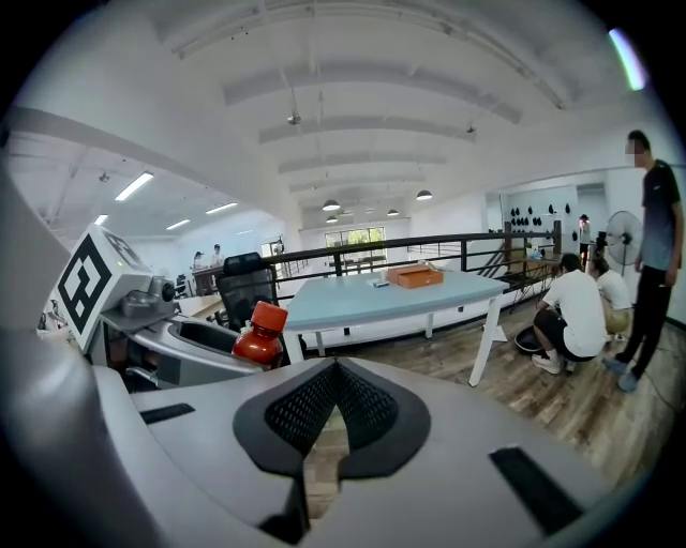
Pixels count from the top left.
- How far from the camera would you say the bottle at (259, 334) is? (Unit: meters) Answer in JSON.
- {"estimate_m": 0.13}
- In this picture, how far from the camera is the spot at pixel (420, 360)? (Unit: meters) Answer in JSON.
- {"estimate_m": 1.22}
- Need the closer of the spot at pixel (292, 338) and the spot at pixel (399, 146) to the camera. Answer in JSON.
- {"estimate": "spot at pixel (292, 338)"}
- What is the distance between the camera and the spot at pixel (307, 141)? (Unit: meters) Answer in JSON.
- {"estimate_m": 2.91}
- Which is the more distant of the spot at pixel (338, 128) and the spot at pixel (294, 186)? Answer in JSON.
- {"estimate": "spot at pixel (294, 186)"}
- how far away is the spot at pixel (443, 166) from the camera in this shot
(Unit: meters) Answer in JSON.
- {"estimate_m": 4.14}
